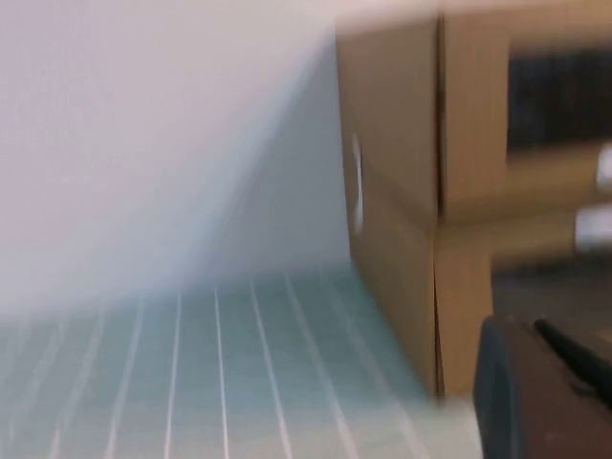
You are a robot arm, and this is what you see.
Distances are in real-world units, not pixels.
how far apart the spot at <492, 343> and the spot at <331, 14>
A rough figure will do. 54 cm
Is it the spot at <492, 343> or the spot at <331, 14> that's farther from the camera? The spot at <331, 14>
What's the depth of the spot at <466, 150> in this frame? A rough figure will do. 38 cm
